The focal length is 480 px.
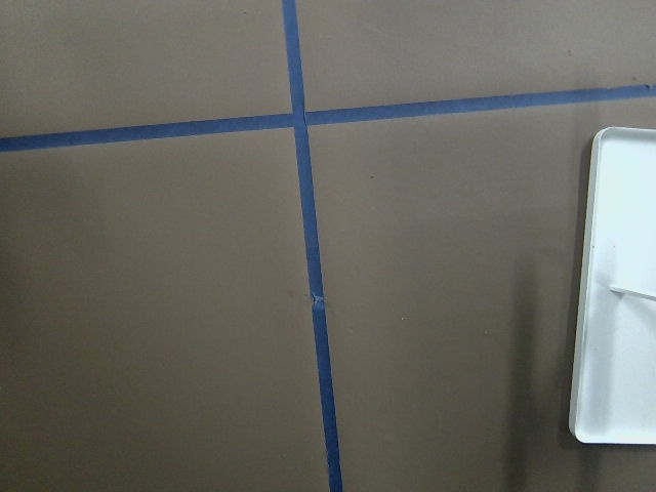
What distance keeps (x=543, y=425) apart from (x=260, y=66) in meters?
0.346

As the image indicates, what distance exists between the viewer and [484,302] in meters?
0.362

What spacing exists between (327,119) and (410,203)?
0.284ft

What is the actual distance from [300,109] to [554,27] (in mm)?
197

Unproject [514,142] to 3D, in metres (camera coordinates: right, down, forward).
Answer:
(0.138, -0.079, 0.355)

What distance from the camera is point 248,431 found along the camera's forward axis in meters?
0.358

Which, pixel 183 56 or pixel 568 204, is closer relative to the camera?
pixel 183 56

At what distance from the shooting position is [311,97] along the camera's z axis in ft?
1.132

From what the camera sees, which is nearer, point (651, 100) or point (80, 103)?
point (80, 103)

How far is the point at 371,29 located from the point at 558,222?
7.88 inches

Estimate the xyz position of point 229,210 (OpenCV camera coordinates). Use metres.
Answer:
(-0.072, -0.028, 0.347)

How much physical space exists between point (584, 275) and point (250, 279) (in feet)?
0.831

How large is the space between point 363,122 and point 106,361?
0.257 metres

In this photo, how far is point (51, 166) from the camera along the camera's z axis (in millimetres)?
338

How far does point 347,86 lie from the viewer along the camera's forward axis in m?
0.346

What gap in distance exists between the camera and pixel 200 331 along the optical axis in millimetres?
351

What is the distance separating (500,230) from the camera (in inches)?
14.14

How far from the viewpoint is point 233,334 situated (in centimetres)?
35.3

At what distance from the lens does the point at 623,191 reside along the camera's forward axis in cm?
36.1

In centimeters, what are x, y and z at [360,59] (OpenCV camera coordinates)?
(2.3, -13.7, 34.5)
